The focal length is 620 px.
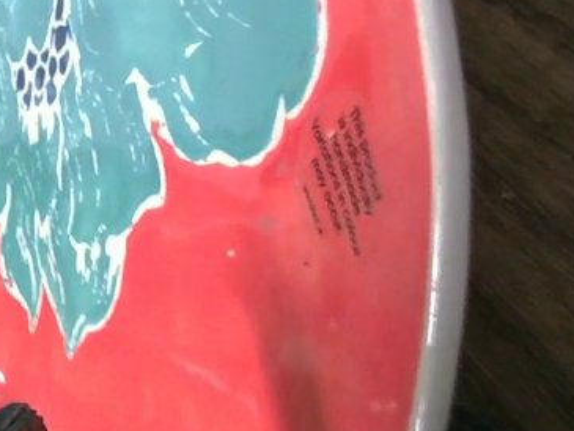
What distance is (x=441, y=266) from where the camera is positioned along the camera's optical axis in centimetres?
6.8

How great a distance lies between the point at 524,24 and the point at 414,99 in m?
0.03

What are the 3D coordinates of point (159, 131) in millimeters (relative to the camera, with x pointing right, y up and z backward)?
(-28, 18, -131)

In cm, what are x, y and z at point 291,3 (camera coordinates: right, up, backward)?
(0.1, 3.3, -9.6)

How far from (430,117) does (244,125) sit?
0.05 meters

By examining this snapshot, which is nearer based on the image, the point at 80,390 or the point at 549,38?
the point at 549,38

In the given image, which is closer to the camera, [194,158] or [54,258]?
[194,158]

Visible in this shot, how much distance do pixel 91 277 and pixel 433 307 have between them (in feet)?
0.36

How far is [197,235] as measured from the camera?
12.4cm

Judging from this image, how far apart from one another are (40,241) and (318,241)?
113 millimetres

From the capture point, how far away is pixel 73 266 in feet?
0.53

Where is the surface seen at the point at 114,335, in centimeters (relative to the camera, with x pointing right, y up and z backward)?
(-4.3, -3.0, -14.9)

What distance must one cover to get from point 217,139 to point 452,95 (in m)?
0.06

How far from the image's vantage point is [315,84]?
9.3 centimetres

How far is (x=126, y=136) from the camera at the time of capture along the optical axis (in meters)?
0.14

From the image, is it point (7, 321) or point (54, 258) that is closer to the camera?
point (54, 258)

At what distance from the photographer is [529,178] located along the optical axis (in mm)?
90

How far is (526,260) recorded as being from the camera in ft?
0.30

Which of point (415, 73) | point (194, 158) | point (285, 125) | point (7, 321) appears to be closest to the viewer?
point (415, 73)

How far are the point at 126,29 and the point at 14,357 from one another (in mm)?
111

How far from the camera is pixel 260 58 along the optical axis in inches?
4.13

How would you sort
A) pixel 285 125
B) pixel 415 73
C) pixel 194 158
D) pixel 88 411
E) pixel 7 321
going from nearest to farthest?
pixel 415 73 → pixel 285 125 → pixel 194 158 → pixel 88 411 → pixel 7 321

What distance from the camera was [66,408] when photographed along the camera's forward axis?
16.3 cm
